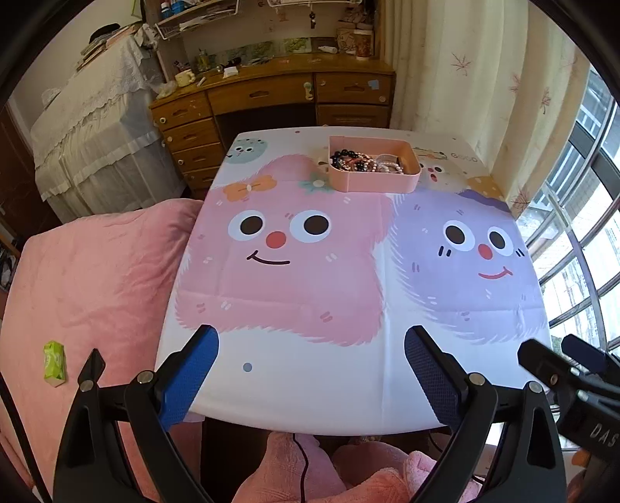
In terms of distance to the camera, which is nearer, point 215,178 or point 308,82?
point 215,178

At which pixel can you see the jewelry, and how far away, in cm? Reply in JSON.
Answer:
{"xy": [364, 161], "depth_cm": 42.8}

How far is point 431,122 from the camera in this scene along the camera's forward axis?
527 millimetres

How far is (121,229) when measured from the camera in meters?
0.614

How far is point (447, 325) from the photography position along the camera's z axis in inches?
11.15

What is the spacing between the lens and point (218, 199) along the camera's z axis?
1.456 ft

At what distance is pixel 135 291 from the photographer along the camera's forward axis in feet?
1.632

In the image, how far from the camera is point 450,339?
274mm

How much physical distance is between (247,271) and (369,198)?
0.246m

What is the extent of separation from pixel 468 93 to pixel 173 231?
2.936 ft

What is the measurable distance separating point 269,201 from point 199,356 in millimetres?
369

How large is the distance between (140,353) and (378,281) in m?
0.534

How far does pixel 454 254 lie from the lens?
338 mm

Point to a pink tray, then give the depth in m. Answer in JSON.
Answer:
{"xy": [374, 182], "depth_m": 0.392}

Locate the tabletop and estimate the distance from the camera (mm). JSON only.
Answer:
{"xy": [310, 394], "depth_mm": 260}

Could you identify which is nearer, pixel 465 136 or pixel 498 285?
pixel 498 285

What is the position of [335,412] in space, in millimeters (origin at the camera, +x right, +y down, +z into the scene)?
(32, 181, 246)

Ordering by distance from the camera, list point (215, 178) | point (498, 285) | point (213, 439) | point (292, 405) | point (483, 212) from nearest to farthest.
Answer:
point (292, 405) < point (498, 285) < point (483, 212) < point (215, 178) < point (213, 439)

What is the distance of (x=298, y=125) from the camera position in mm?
1003

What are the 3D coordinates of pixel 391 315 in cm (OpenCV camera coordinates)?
(11.1, 7.0, 30.2)
